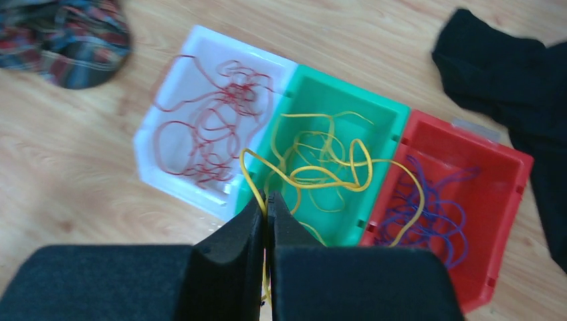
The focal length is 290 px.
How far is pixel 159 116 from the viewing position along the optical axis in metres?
0.30

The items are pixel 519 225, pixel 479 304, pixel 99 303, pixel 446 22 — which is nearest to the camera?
pixel 99 303

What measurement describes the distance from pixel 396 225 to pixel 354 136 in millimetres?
117

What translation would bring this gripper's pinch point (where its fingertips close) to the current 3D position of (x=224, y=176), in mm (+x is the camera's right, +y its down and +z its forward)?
(-64, 3, 205)

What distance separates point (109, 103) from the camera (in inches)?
15.15

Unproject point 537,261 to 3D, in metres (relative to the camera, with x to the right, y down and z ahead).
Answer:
(0.290, 0.116, 0.322)

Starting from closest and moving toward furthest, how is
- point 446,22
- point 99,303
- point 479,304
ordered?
point 99,303
point 479,304
point 446,22

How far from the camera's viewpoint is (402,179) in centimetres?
34.1

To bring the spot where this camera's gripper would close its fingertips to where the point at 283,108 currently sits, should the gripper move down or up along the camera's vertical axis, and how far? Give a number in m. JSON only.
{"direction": "up", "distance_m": 0.070}

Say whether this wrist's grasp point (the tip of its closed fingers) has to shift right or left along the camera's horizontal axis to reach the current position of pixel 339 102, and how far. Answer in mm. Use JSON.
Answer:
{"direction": "right", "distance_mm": 70}

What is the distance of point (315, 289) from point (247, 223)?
0.07 m

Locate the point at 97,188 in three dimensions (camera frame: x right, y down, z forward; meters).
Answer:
(-0.236, 0.038, 0.366)

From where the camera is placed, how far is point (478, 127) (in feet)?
0.90

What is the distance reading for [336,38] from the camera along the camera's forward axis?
381mm

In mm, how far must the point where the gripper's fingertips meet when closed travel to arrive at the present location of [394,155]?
170

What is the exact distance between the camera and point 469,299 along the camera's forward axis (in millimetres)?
258

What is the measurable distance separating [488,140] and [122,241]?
0.42 metres

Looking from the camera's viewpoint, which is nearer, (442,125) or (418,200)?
(442,125)

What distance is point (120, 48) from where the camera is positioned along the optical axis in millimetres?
381

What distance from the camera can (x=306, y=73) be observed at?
29.0 cm

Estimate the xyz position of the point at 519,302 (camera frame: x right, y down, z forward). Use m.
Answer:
(0.265, 0.159, 0.316)

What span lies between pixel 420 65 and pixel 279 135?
8.65 inches

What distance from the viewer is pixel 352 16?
0.39 meters

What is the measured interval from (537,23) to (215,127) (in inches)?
17.12

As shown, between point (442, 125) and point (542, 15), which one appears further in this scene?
point (542, 15)

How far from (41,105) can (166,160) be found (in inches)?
8.35
